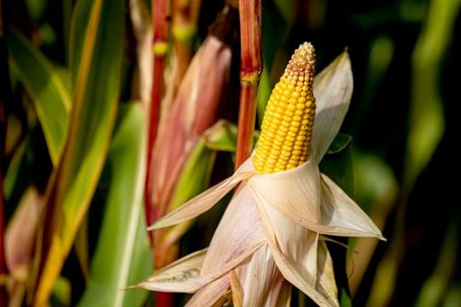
depth of the green leaf at pixel 42,90 (centimeters) ... 120.3
the corn cob width estimate (centimeters) ... 4.0
